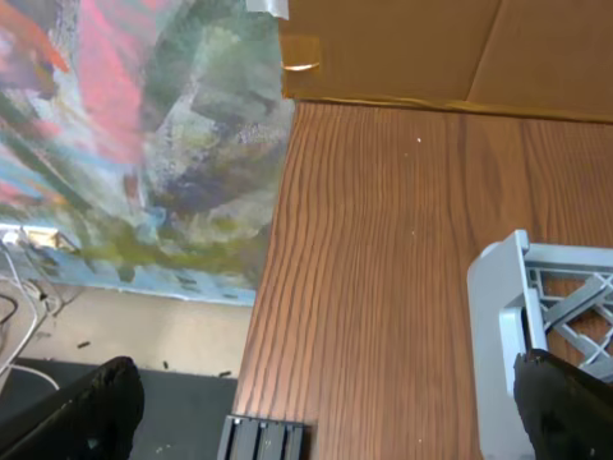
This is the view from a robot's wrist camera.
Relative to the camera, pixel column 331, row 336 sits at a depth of 0.354 m.
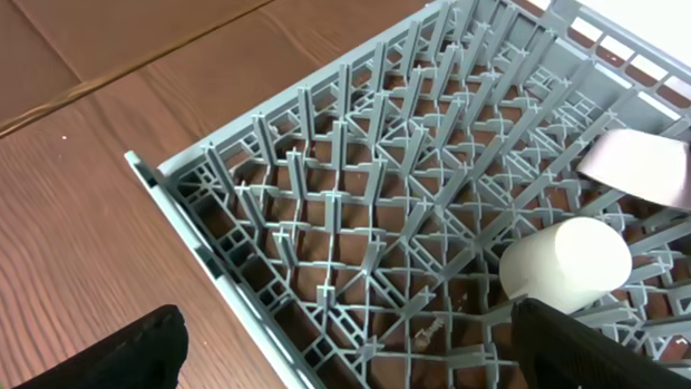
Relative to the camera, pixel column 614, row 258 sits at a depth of 0.268 m.
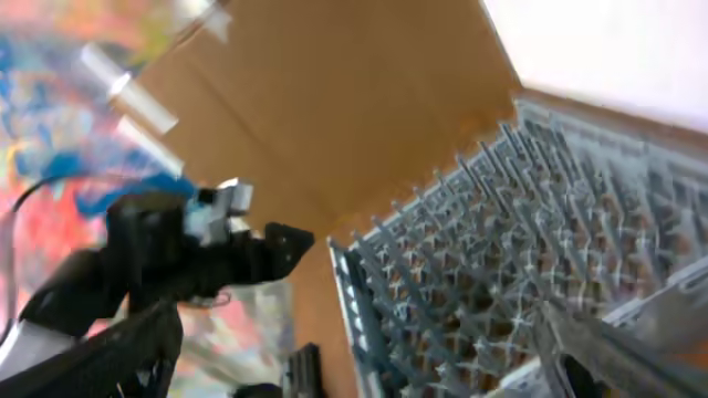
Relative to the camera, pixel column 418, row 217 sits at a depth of 0.786 m.
